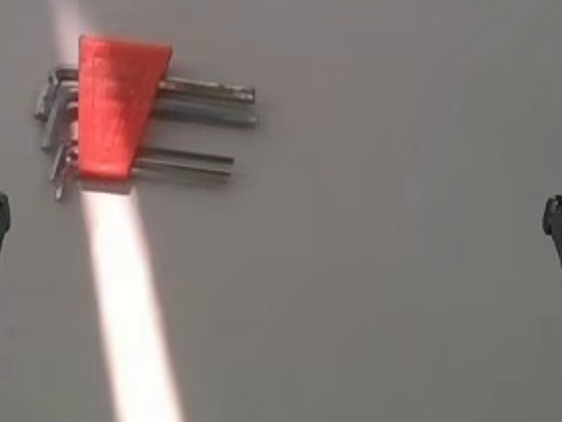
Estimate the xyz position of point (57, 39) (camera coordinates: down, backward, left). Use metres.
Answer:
(-0.055, -0.252, 0.073)

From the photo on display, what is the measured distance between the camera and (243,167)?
0.24m

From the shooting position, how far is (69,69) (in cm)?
24.4

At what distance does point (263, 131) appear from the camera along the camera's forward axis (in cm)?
24.6

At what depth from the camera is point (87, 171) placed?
0.747 feet

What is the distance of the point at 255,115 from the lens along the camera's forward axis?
0.25 metres

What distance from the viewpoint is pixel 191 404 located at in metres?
0.20

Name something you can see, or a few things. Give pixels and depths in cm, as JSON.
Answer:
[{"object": "hex key holder", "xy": [117, 101], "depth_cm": 23.4}]

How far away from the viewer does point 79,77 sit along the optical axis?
0.23 meters

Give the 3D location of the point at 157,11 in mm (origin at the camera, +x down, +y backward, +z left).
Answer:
(-67, -263, 42)

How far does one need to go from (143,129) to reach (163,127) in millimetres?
10

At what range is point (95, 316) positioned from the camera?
0.21 m
